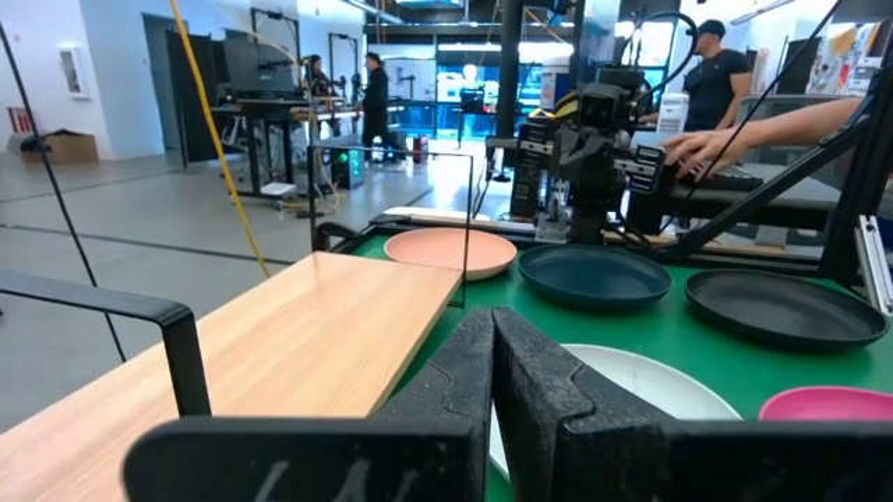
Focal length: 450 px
Question: Does pointing the jaws straight at the white plate @ 664,388 require an upward or a downward shift in the gripper camera image?
Answer: The gripper should go down.

Question: What is the remaining forward travel for the fingers to reach the white plate @ 664,388? Measure in centimeters.
Answer: 22.6 centimeters ahead.

Question: In the left-right direction, how far is the white plate @ 664,388 from the fingers? Measure in centimeters.
Answer: 17.3 centimeters right, more or less.

